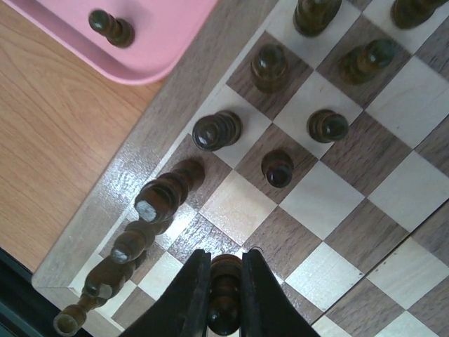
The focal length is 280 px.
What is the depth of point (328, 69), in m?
0.13
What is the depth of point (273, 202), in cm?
14.2
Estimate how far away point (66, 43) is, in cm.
15.2
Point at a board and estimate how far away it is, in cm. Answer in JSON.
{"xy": [353, 238], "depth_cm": 13.9}
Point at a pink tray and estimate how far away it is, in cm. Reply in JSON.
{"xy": [167, 24], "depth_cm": 15.4}
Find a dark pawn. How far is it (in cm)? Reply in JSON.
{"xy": [117, 31], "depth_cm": 14.5}
